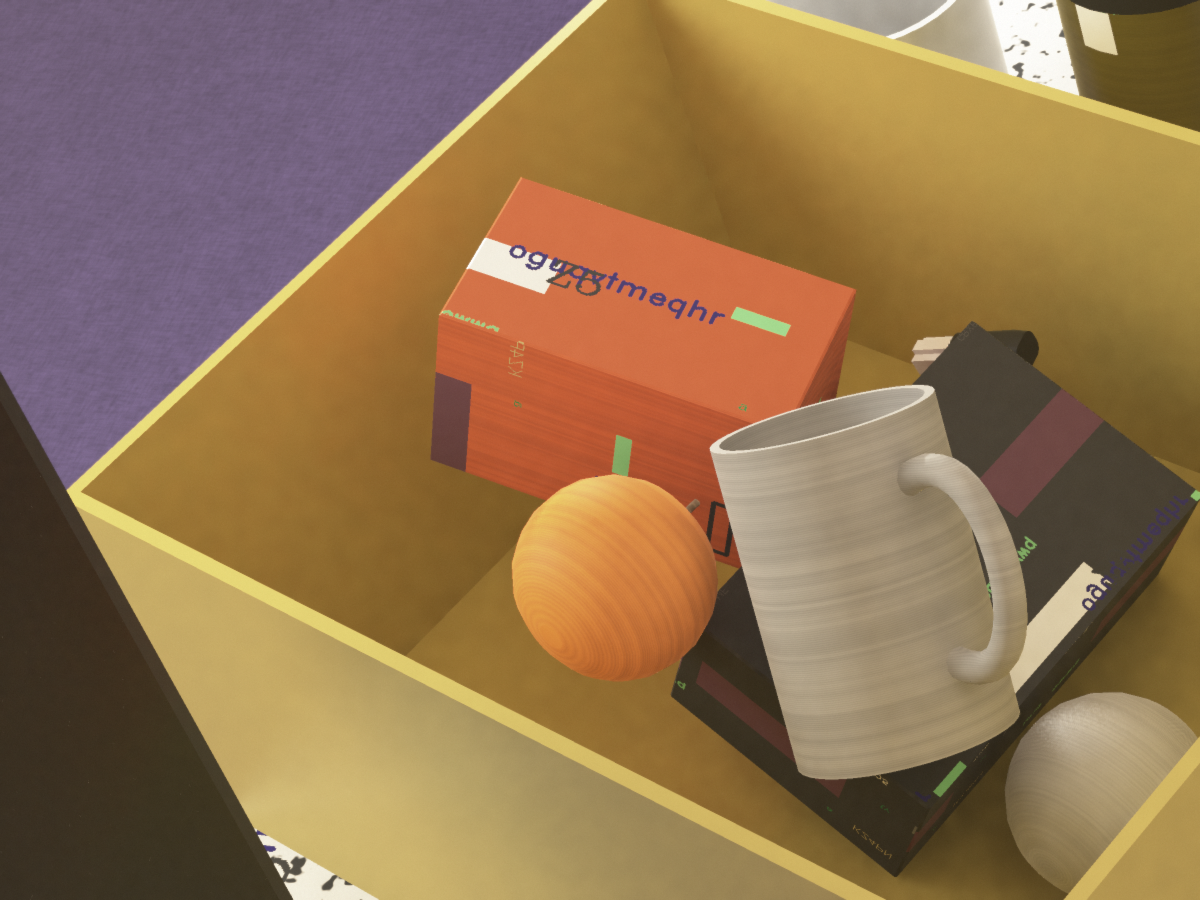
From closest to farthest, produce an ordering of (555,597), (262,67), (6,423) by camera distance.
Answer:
(6,423), (555,597), (262,67)

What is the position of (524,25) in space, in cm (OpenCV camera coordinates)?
(-6.5, -36.5, 300.1)

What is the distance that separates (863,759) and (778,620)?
1.92 inches

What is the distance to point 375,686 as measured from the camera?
107.3 cm

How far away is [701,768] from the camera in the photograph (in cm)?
121.5

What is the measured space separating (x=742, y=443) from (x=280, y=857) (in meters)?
0.269

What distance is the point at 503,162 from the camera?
4.106ft

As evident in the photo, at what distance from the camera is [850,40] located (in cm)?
120.8

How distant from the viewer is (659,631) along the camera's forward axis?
42.63 inches

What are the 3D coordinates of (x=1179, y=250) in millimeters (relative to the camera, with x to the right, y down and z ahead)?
(193, -66, 1162)

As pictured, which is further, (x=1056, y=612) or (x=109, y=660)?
(x=1056, y=612)

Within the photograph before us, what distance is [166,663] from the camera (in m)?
1.198

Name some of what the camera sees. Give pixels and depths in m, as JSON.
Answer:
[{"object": "mug", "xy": [875, 581], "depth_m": 1.036}, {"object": "ball", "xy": [1088, 778], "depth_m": 1.081}]

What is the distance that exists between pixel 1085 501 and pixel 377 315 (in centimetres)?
25.8

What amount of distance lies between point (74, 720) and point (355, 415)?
304 millimetres

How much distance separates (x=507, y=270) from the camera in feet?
3.793

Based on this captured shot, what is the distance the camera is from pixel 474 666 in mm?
1283

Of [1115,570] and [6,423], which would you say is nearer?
[6,423]
